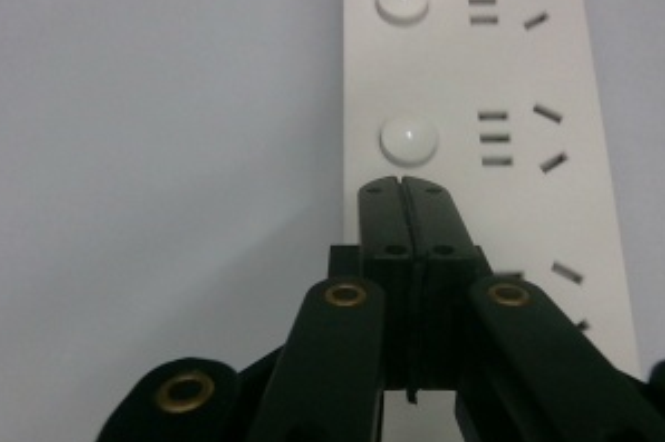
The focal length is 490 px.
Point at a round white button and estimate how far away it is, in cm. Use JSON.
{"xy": [407, 135], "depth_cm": 12.4}
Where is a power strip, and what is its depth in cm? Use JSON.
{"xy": [471, 114], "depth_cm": 12.7}
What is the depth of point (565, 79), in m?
0.129
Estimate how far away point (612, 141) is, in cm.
15.7
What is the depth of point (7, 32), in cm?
16.9
